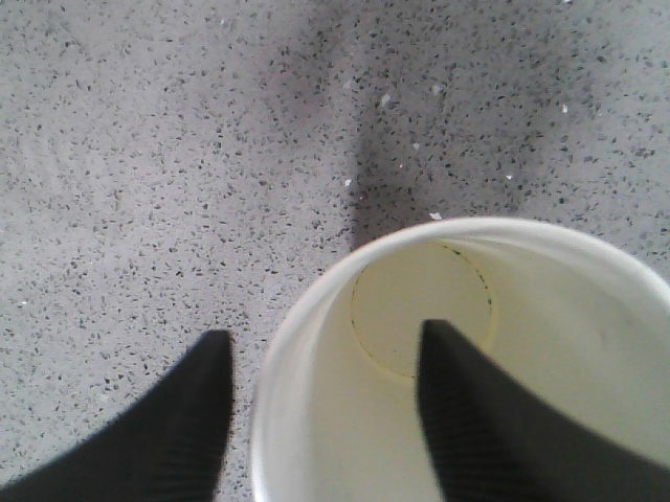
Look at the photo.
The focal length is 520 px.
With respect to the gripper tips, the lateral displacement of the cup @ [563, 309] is 6.6 centimetres to the right.
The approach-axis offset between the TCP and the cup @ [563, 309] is 2.3 centimetres.
